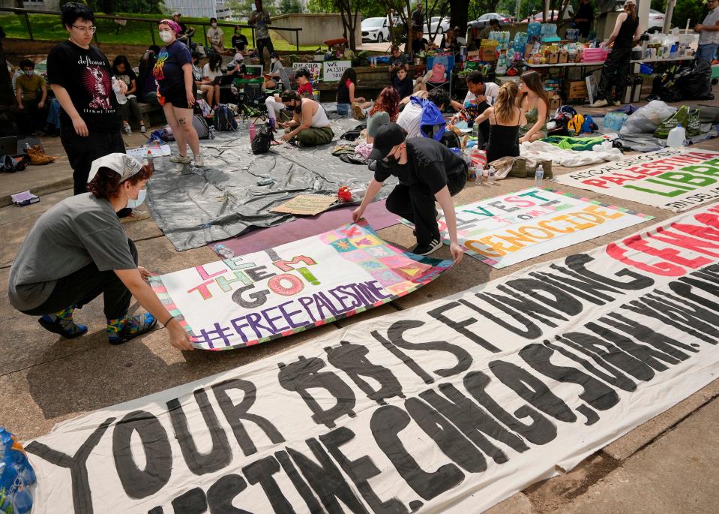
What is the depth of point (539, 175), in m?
5.938
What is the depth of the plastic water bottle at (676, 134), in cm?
725.4
